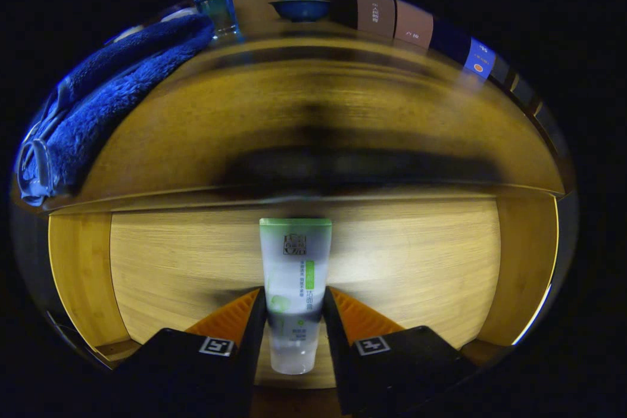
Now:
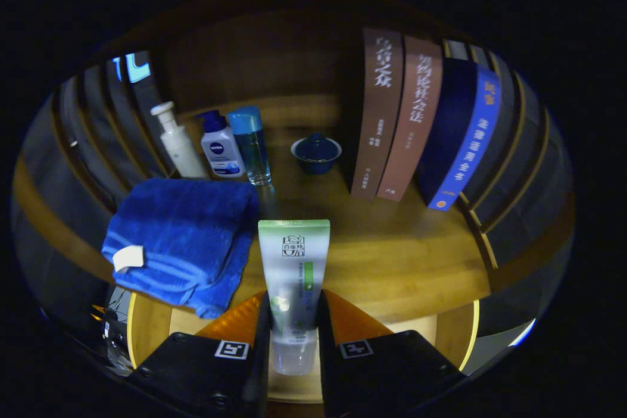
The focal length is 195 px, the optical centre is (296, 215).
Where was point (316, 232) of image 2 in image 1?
moved
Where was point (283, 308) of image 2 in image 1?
moved
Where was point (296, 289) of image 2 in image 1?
moved
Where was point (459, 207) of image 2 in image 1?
[494, 84]
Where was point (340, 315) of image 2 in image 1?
on the gripper
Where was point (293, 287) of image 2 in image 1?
moved
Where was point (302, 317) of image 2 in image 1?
moved
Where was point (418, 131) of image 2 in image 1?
out of view
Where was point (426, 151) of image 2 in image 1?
out of view
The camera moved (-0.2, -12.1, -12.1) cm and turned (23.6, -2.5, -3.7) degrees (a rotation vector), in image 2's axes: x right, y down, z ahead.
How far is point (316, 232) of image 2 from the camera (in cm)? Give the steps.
Match in image 1: it moved, so can't triangulate
Depth ≈ 10.3 cm
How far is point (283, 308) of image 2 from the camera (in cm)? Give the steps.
Match in image 1: it moved, so can't triangulate
Depth ≈ 11.6 cm
